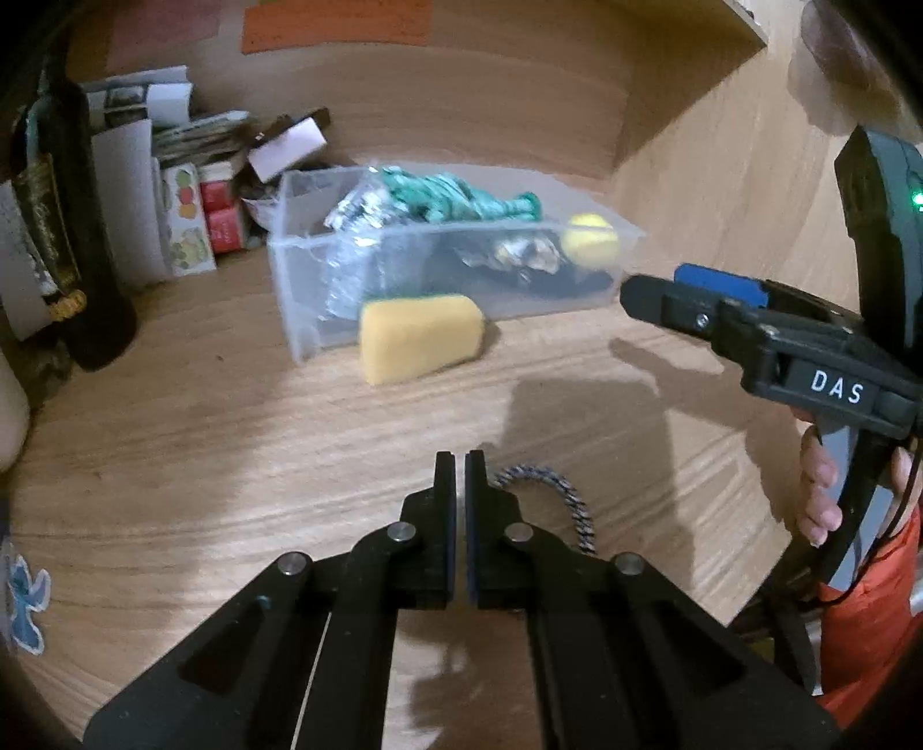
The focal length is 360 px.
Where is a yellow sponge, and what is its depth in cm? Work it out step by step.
Location: (419, 338)
Endpoints: (359, 345), (486, 332)
Span in the image = sqrt((486 - 359)**2 + (345 - 332)**2) = 128 px
Actual span ~ 6.9 cm
Depth = focal length * actual span / span in the image = 360 * 6.9 / 128 = 19.4 cm
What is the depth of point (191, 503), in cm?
12.0
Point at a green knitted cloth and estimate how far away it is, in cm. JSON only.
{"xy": [456, 197], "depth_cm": 17.8}
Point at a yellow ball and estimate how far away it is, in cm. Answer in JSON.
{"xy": [592, 240], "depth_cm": 21.7}
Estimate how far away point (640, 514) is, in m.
0.147
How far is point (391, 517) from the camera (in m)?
0.137
